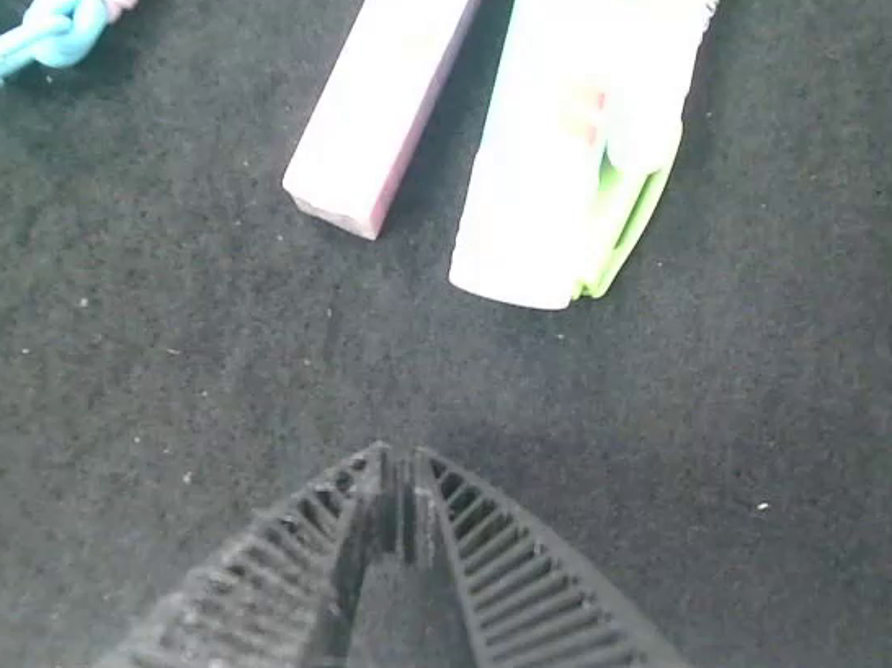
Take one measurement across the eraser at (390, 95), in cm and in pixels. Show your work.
Physical size ≈ 2.0 cm
Edges: (333, 70), (430, 113)
Size in pixels = √((430 - 333)² + (113 - 70)²) = 106 px
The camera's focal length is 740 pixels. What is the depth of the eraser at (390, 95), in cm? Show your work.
Depth = focal length × physical size / size in pixels = 740 × 2.0 / 106 = 14.0 cm
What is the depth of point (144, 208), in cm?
15.0
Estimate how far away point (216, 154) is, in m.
0.150
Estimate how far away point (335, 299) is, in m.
0.147
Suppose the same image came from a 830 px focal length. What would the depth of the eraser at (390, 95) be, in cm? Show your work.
Depth = focal length × physical size / size in pixels = 830 × 2.0 / 106 = 15.7 cm
